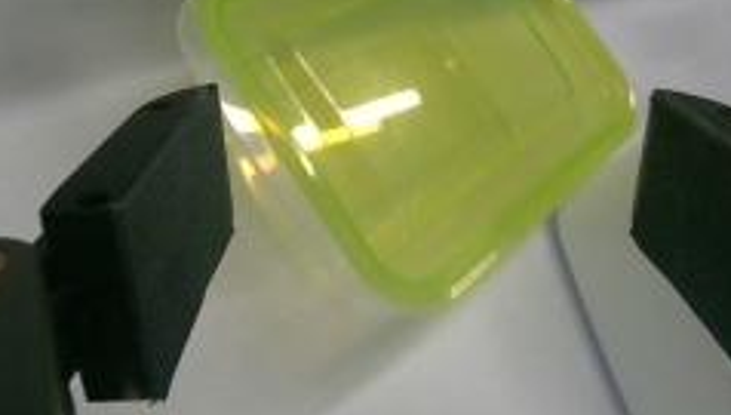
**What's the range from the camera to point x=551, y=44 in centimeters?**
24.0 centimeters

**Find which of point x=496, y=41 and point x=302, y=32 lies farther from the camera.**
point x=496, y=41

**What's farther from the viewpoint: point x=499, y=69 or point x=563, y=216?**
point x=563, y=216

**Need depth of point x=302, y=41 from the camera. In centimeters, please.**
18.8 centimeters

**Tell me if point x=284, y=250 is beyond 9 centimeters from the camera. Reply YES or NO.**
YES

